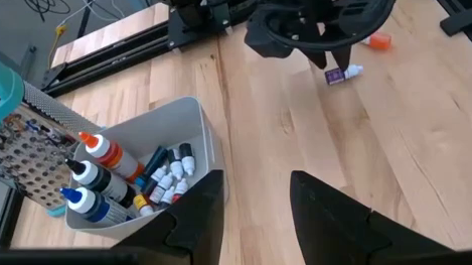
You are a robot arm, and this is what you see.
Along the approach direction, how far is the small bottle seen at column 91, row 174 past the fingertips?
approx. 10.3 inches

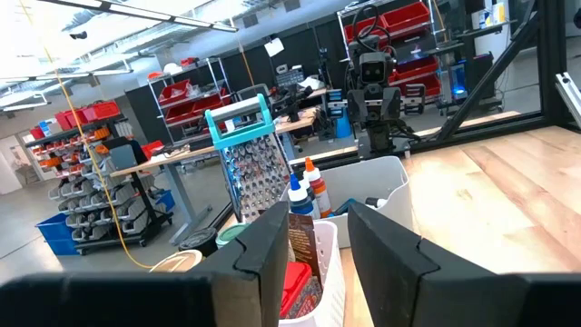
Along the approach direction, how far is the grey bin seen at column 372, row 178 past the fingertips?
approx. 15.4 inches

